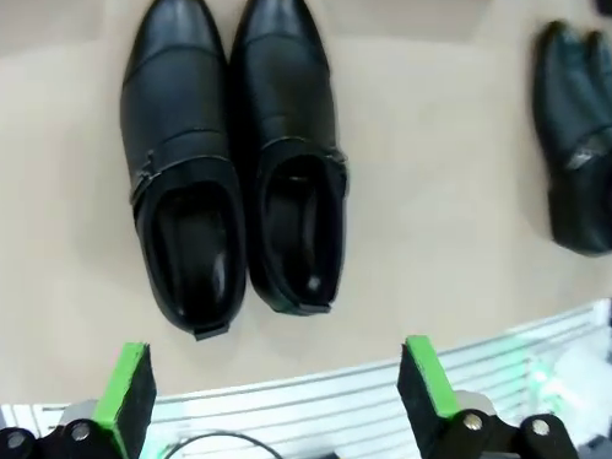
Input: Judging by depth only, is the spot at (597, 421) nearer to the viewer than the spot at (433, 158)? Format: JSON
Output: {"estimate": false}
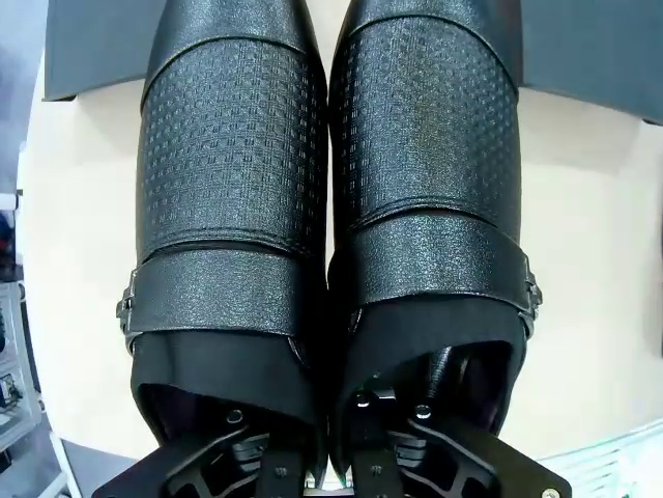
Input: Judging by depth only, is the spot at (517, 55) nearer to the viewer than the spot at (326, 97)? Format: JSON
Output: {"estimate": false}
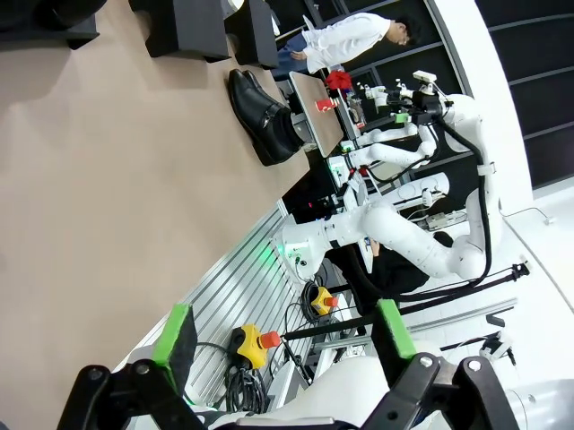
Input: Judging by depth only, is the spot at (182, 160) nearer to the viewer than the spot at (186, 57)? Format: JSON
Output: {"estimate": true}
